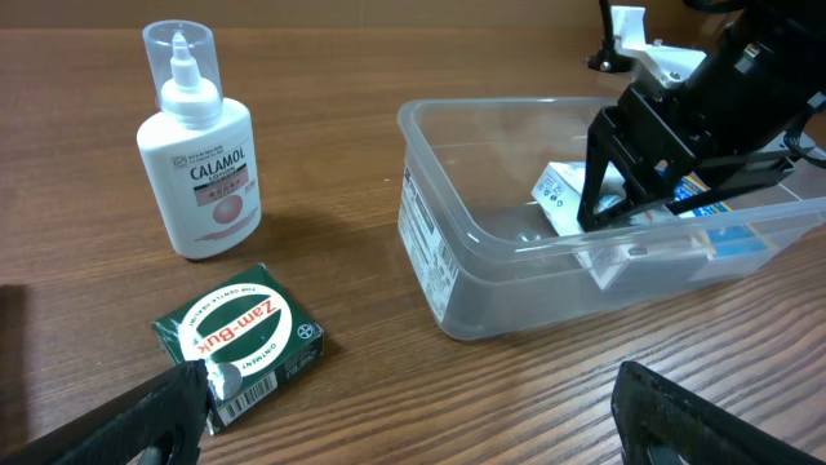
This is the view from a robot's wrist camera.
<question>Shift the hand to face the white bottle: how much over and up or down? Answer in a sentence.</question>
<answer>That's 0.113 meters left and 0.017 meters up.</answer>
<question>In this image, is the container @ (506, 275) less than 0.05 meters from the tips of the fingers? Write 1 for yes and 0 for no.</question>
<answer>0</answer>
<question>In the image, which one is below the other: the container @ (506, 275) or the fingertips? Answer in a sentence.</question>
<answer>The fingertips appear below the container @ (506, 275) in the image.</answer>
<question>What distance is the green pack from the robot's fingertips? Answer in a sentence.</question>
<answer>The fingertips are 0.150 meters from the green pack.</answer>
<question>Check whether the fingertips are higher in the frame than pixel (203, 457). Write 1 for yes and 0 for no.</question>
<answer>1.</answer>
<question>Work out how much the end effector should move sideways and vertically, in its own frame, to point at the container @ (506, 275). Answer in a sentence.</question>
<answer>The gripper should go 0.046 meters right and 0.038 meters down.</answer>
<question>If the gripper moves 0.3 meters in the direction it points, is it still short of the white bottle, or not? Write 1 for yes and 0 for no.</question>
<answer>0</answer>
